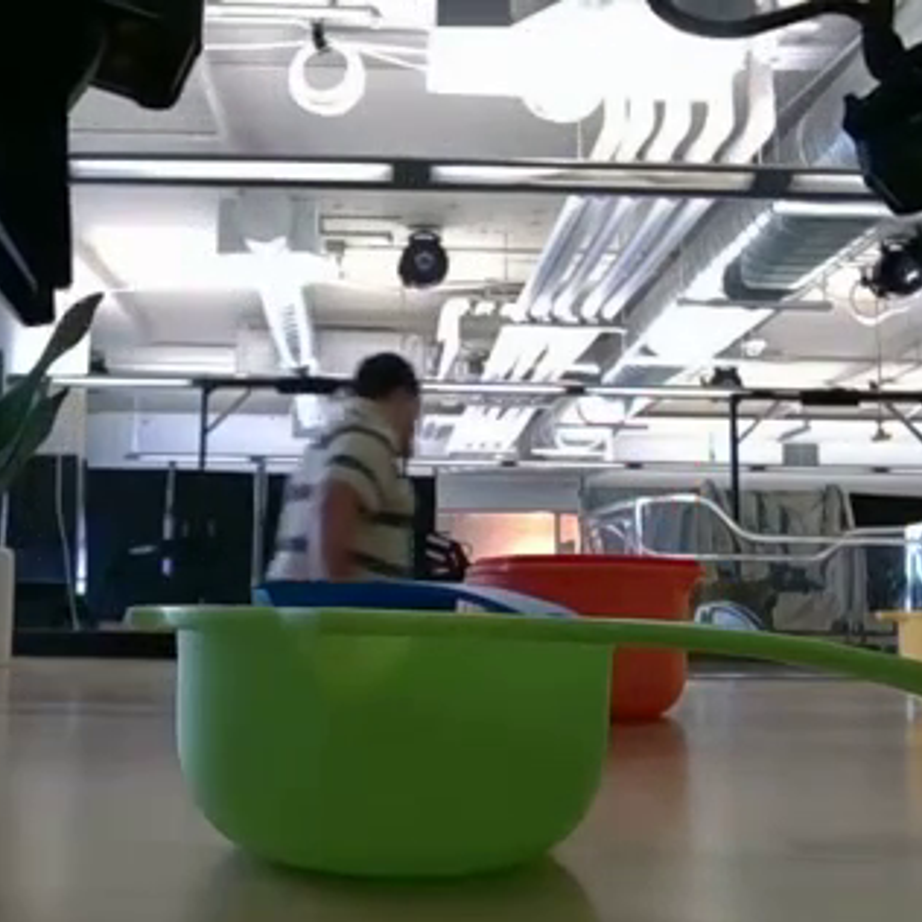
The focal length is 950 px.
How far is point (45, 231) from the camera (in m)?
0.29
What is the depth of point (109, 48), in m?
0.34
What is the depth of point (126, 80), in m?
0.36
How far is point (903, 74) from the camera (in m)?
0.34
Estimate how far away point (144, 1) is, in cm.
32.2
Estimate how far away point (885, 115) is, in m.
0.34
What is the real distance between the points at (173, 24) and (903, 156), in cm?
27.3
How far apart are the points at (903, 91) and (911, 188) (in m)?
0.05
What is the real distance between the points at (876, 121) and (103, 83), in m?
0.29
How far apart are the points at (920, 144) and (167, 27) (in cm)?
27.6
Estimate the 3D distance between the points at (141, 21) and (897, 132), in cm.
27.9
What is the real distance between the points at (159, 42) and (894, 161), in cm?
27.8
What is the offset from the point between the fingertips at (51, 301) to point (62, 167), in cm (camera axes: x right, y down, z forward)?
0.9, -3.8, -1.5
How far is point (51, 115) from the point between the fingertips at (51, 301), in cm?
5.7
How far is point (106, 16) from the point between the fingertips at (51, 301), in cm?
10.6
